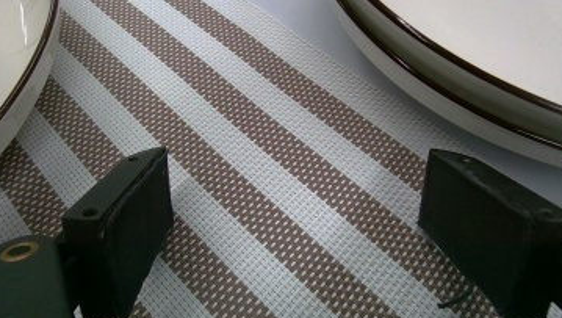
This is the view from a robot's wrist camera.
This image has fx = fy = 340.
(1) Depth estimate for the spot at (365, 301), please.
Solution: 9.3 centimetres
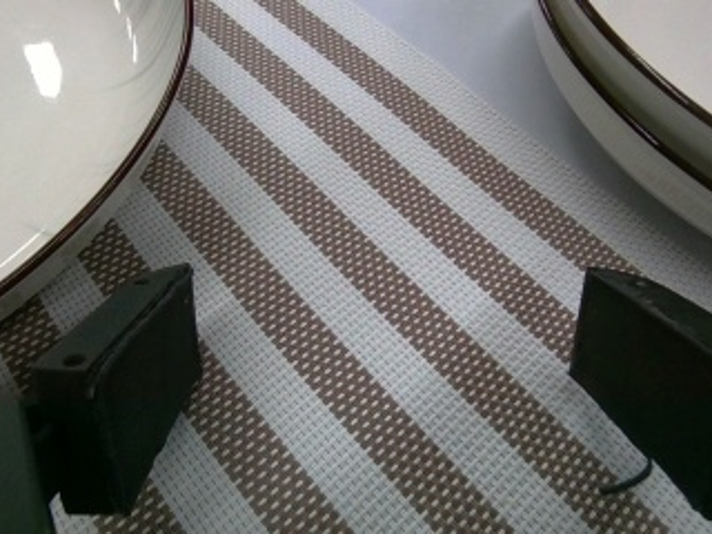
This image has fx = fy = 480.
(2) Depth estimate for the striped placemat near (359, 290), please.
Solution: 11.2 centimetres
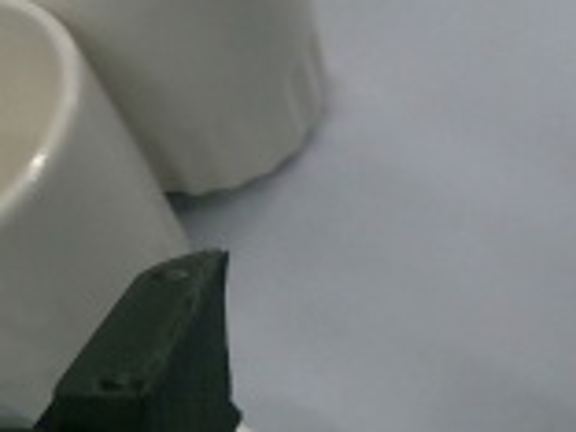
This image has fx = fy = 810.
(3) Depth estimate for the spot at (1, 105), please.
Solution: 16.9 centimetres
